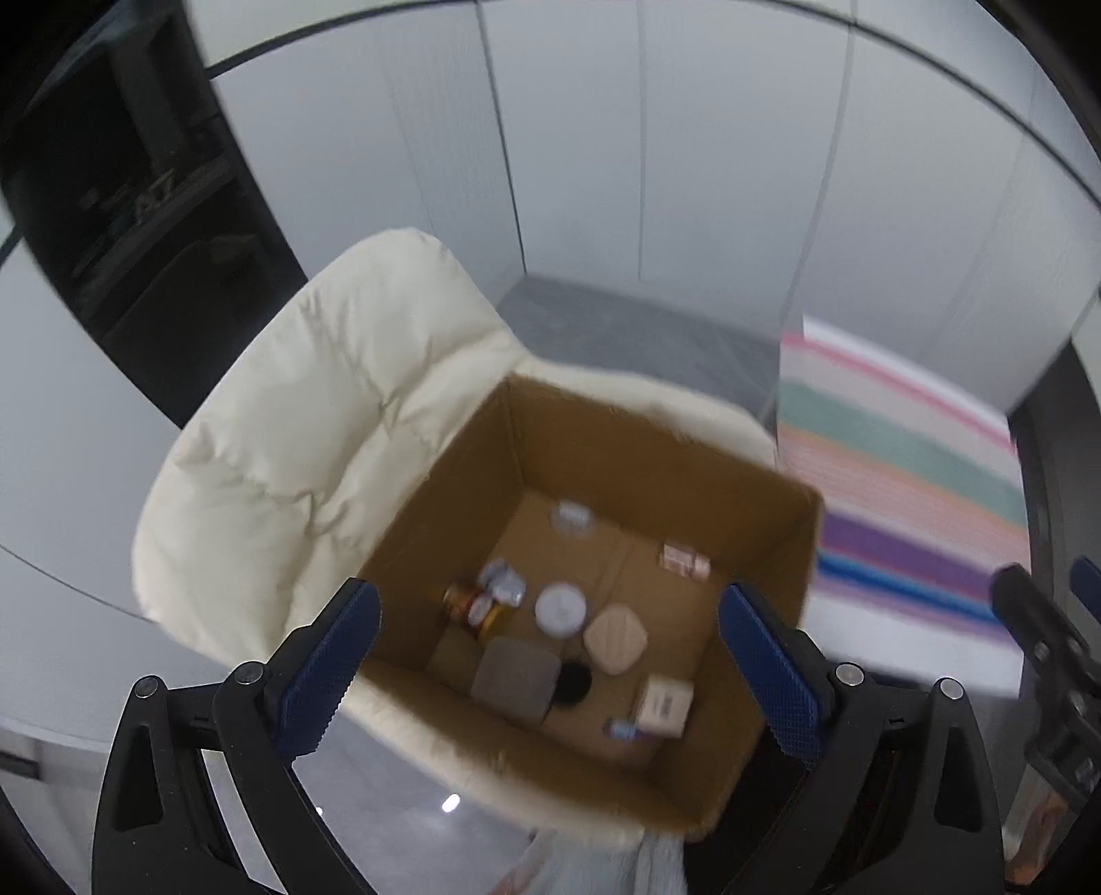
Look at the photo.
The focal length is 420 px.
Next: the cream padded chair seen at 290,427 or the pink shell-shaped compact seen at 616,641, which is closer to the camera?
The cream padded chair
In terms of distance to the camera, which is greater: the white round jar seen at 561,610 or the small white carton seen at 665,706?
The white round jar
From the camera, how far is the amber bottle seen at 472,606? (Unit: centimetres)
41.8cm
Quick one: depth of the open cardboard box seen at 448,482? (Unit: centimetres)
34.5cm
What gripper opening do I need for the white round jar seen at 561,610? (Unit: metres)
0.058m
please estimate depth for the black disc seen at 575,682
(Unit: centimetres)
40.9cm
